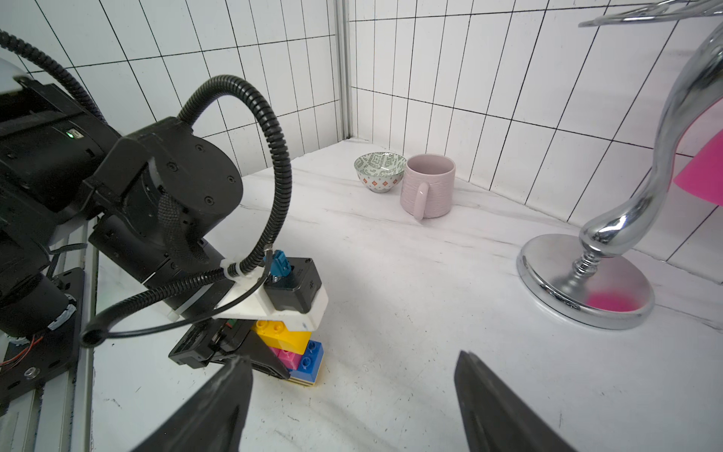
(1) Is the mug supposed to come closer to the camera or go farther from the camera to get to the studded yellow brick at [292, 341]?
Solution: Closer
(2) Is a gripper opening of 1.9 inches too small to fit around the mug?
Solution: Yes
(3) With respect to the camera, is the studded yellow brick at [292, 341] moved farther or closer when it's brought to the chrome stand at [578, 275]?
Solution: Farther
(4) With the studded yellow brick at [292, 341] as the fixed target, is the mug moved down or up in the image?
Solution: Down
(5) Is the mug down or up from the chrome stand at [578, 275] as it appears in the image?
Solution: Up
